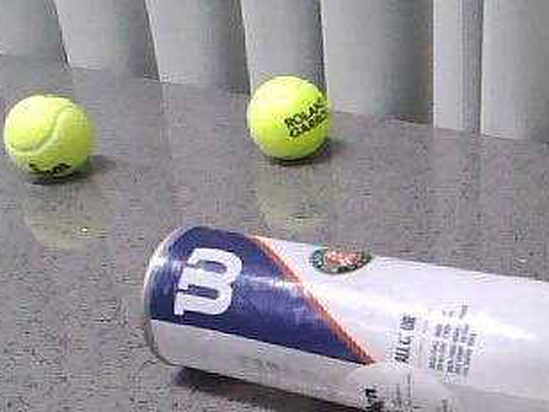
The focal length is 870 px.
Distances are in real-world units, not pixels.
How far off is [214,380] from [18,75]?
27.63 inches

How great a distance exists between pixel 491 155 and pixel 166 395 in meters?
0.374

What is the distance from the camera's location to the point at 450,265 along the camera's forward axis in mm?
546

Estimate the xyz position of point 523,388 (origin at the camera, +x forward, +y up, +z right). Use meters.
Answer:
(0.346, -0.074, 0.101)

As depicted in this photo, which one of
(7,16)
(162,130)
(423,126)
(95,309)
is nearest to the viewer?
(95,309)

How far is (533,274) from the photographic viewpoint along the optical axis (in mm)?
524

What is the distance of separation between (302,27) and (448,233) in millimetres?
339

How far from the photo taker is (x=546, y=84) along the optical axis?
71.3 cm

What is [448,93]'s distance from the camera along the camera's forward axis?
77.0 cm

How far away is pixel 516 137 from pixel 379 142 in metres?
0.117

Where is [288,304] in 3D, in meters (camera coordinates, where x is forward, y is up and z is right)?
(0.398, -0.045, 0.006)

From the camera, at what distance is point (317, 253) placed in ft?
1.376

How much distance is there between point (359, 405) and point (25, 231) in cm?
34.3

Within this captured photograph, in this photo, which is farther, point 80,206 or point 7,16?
point 7,16

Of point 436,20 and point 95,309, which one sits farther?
point 436,20

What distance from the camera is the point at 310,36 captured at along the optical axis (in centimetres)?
85.3

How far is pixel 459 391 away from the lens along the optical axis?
360mm

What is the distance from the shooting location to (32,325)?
20.80 inches

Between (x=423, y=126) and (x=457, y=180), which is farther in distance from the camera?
(x=423, y=126)

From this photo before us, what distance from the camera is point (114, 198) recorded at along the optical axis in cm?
69.7

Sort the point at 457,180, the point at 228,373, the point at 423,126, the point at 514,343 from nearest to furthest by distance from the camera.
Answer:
1. the point at 514,343
2. the point at 228,373
3. the point at 457,180
4. the point at 423,126

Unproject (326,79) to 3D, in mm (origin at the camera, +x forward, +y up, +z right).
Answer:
(855, 123, 50)

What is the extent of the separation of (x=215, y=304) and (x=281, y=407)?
63mm
